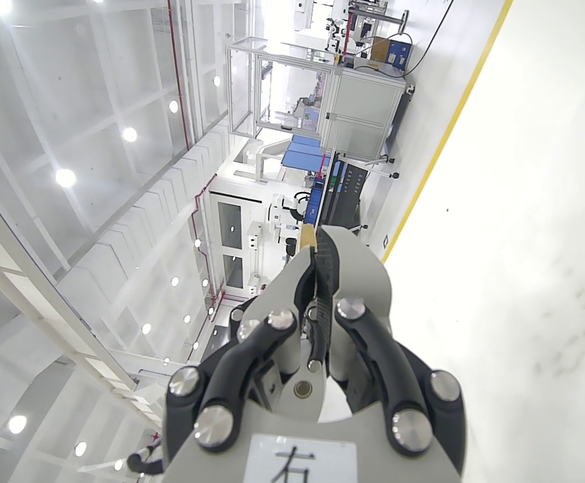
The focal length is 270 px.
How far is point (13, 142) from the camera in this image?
8.222ft

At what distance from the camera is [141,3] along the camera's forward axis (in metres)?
3.524

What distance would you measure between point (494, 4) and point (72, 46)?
397.4 centimetres

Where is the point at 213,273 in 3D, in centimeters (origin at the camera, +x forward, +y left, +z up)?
(692.2, 199.6, -77.4)

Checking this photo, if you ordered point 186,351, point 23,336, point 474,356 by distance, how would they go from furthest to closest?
1. point 186,351
2. point 23,336
3. point 474,356

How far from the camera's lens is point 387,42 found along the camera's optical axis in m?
2.917

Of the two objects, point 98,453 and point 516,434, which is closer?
point 516,434

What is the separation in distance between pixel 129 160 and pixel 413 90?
403.0cm

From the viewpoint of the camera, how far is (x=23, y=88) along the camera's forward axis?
2467mm

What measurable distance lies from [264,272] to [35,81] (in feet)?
17.549

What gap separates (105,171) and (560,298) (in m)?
4.670

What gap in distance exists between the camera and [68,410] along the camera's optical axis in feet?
11.353

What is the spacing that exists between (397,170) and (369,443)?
2.937 m

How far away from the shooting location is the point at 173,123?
4950 mm

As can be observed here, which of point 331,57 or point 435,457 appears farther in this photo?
point 331,57

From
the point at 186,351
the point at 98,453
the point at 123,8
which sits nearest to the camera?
the point at 123,8

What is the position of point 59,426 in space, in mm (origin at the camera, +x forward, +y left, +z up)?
(3328, 3111, -2465)

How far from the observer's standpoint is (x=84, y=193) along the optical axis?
136.90 inches

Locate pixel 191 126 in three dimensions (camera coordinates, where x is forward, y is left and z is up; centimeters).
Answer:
(518.3, 193.1, 225.6)

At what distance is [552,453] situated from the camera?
15.7cm

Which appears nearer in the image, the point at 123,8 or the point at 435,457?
the point at 435,457

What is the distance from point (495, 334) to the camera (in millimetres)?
230

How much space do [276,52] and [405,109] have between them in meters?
1.457
